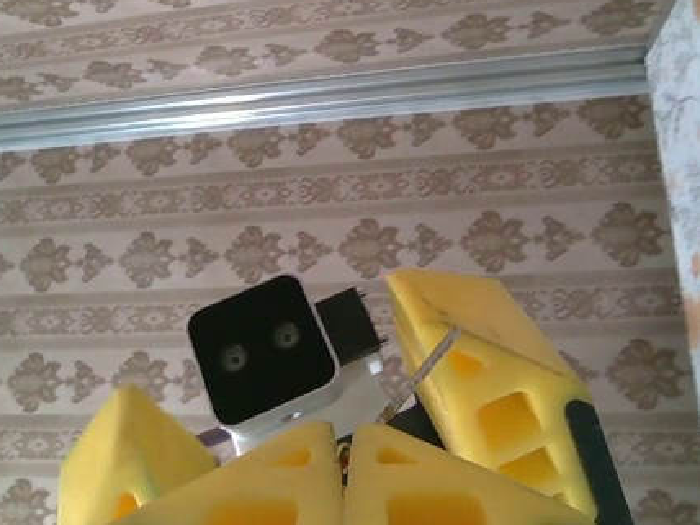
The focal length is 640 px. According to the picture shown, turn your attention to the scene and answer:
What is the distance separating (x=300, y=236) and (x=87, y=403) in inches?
12.39

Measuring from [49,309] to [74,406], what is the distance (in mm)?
122

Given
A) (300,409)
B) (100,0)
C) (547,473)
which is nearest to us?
(547,473)

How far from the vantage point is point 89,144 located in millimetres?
807

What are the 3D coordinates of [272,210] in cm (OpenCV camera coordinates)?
(-9.2, -6.2, 74.7)

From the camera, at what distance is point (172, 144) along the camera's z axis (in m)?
0.79

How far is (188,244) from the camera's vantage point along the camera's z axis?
75.9cm

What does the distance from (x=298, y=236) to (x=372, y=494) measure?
669mm

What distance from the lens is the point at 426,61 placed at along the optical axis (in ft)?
2.29

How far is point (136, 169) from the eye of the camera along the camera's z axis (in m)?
0.79

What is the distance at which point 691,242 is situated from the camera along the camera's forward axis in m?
0.54

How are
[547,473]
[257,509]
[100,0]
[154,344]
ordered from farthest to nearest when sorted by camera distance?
1. [154,344]
2. [100,0]
3. [547,473]
4. [257,509]

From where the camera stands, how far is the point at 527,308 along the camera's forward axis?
677mm

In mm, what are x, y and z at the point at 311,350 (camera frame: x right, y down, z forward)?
(-12, 28, 208)

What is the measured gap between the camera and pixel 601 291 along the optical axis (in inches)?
26.28

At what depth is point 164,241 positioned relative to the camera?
2.510 ft

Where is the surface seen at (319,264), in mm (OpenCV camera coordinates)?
(-35, 1, 726)

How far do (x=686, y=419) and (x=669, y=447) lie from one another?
0.03m

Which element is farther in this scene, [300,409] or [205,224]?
[205,224]

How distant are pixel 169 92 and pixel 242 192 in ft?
0.50

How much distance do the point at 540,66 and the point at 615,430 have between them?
0.39 meters

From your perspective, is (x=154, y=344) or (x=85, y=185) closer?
(x=154, y=344)

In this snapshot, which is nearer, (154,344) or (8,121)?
(154,344)
